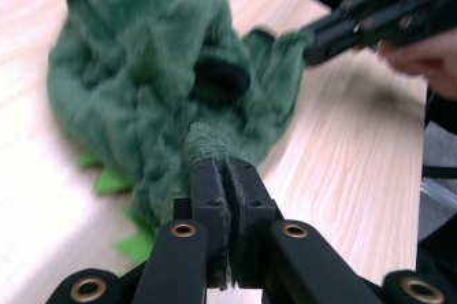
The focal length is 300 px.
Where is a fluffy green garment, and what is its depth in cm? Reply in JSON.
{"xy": [173, 92], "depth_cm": 16.8}
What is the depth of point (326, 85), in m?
0.298
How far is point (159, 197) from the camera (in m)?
0.140
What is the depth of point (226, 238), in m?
0.082
